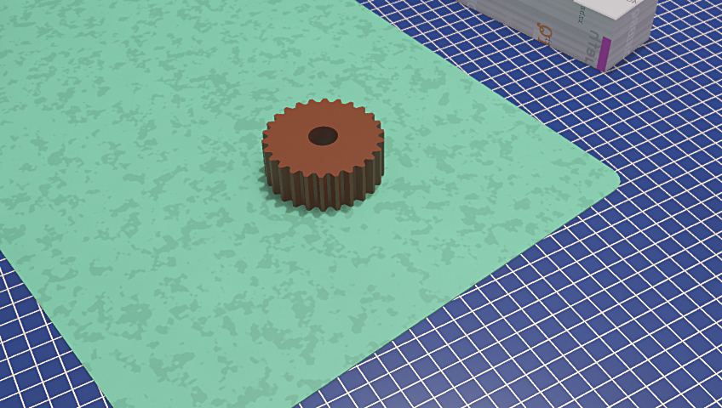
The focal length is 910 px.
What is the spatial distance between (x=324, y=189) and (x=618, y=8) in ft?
0.666

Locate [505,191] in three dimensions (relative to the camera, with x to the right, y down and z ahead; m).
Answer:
(0.072, -0.006, 0.452)

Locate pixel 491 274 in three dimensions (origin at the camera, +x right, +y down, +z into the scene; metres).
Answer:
(0.060, 0.033, 0.414)

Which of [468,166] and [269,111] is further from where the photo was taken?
[269,111]

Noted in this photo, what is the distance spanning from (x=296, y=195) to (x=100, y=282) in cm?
10.0

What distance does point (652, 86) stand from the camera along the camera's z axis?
0.514 metres

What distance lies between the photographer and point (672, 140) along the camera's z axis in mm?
480

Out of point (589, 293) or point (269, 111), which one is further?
point (269, 111)

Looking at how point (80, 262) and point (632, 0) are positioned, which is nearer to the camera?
point (80, 262)

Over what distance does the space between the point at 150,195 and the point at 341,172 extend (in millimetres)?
99

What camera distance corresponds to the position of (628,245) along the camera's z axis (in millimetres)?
426

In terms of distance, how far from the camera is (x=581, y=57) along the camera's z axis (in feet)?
1.734

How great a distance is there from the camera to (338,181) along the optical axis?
431 mm

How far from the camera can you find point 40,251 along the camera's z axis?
1.403 feet

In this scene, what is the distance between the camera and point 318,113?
0.462 m

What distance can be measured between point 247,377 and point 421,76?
22.3cm

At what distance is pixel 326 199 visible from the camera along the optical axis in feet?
1.445
